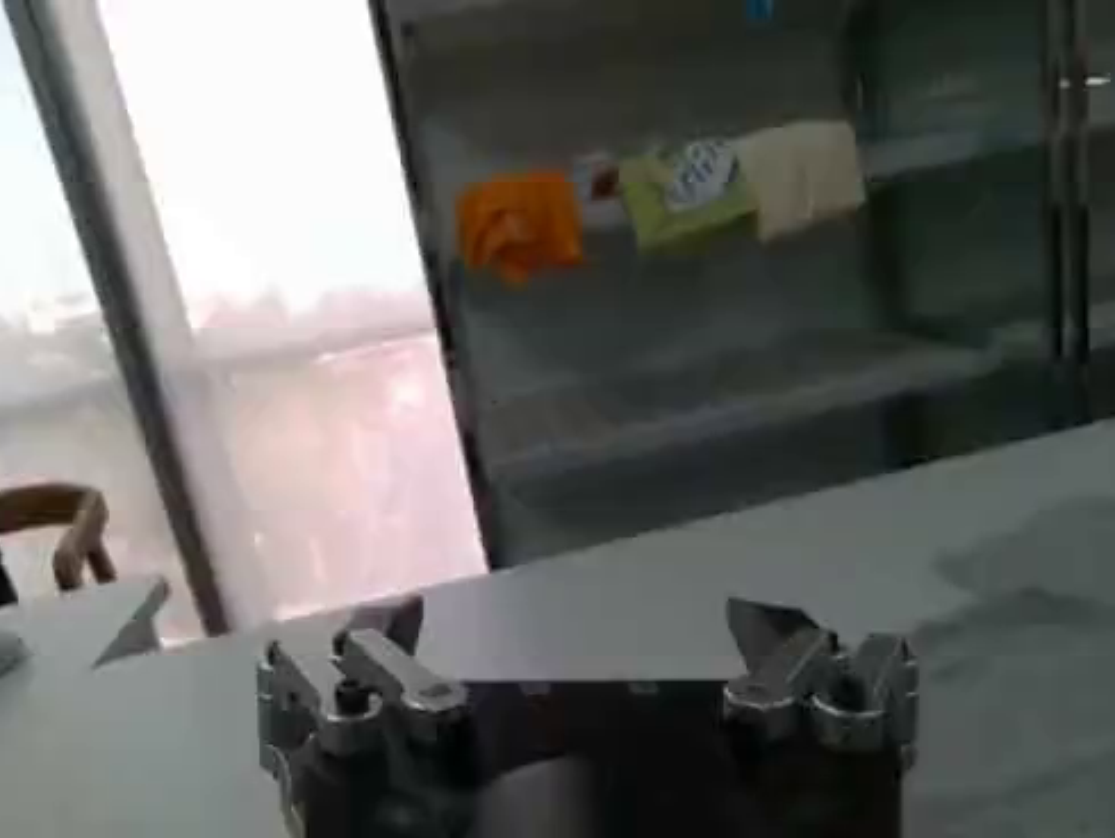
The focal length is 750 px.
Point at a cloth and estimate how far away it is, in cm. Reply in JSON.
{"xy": [797, 158], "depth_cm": 116.6}
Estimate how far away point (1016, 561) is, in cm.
50.9
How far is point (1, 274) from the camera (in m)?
1.635
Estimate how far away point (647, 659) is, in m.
0.484
